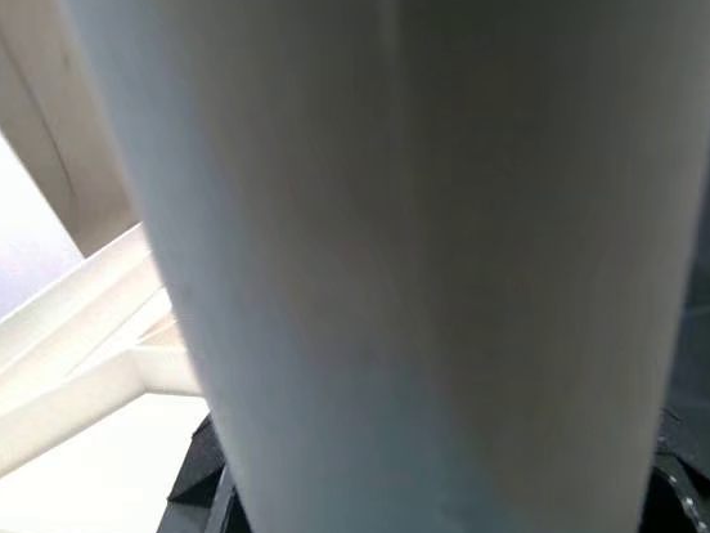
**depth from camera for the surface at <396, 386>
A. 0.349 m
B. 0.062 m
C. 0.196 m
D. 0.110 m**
B.

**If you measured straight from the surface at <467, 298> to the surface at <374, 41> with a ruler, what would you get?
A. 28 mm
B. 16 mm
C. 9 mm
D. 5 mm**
A.

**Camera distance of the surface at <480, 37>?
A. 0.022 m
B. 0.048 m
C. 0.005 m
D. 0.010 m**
B.

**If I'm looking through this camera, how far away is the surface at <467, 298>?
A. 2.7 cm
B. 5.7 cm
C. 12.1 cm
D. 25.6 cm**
B.

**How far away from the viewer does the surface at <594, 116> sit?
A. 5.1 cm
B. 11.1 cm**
A.

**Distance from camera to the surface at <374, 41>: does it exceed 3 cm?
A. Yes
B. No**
A.

